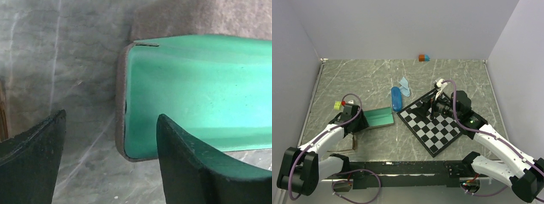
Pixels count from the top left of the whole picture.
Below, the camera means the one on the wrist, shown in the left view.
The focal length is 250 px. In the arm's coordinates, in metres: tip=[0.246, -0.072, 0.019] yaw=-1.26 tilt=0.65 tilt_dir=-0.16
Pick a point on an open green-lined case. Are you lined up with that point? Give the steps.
Open green-lined case: pixel (222, 93)
Going straight down, the gripper lands at: (105, 109)
Offset right in the picture ≈ 0.084 m
Offset up in the picture ≈ 0.004 m
Picture right, in the arm's axes = (cos(yaw), sin(yaw)) = (cos(-1.26), sin(-1.26)) = (0.306, -0.952)
Picture up, in the arm's axes = (-sin(yaw), cos(yaw)) = (0.952, 0.306)
Move = offset right × picture right + offset up × picture up = 0.084 × (0.306, -0.952) + 0.004 × (0.952, 0.306) = (0.030, -0.079) m
New position = tip + move = (0.246, -0.072) + (0.030, -0.079) = (0.276, -0.151) m
Length of the move = √(0.030² + (-0.079)²) = 0.085 m
Lined up (within 0.02 m)? 0.085 ≥ 0.02, so no
